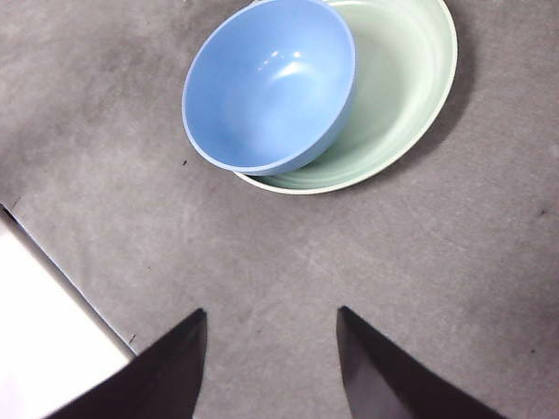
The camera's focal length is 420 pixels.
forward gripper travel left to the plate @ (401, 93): 22 cm
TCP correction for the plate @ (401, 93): right 10 cm / up 5 cm
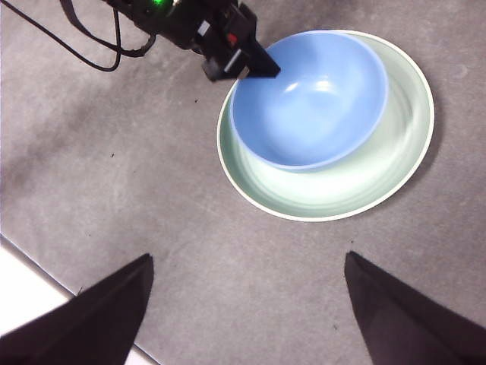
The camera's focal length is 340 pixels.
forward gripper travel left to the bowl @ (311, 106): 26 cm
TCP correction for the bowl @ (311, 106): right 6 cm / up 2 cm
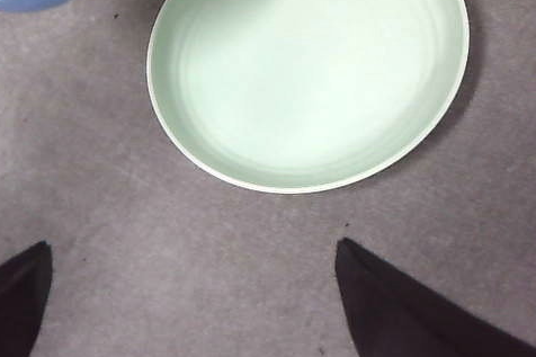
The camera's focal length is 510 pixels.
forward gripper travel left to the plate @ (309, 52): 23 cm
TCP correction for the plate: right 8 cm / up 0 cm
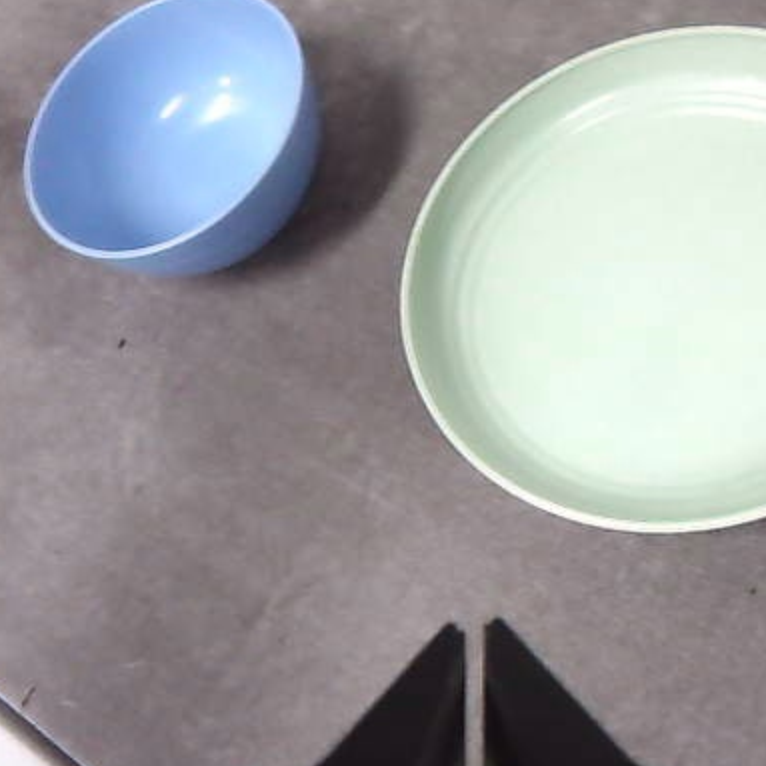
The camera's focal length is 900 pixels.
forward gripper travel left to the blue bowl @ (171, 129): 35 cm
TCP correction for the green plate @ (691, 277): right 8 cm / up 0 cm
